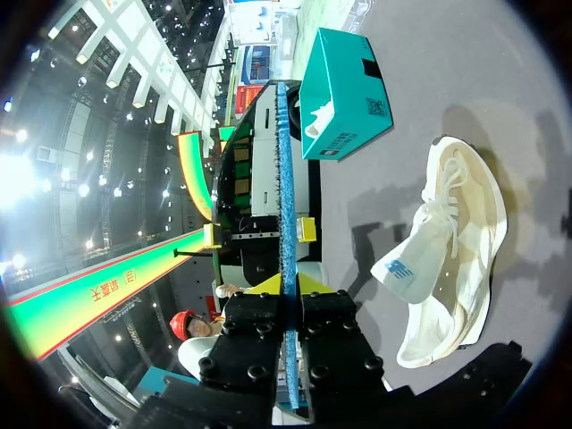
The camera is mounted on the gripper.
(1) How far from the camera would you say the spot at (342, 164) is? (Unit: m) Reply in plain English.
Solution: From the lens, the spot at (342, 164) is about 0.654 m away.
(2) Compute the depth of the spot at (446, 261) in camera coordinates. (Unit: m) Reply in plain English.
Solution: The spot at (446, 261) has a depth from the camera of 0.122 m.
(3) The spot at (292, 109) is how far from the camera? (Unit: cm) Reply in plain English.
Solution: The depth of the spot at (292, 109) is 263.3 cm.
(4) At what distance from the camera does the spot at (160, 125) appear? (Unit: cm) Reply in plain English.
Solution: Relative to the camera, the spot at (160, 125) sits at a depth of 511.2 cm.
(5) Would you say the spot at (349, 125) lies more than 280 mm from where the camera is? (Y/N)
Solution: Y
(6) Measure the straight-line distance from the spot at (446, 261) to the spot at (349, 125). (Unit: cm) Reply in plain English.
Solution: The actual distance between the spot at (446, 261) and the spot at (349, 125) is close to 33.0 cm.
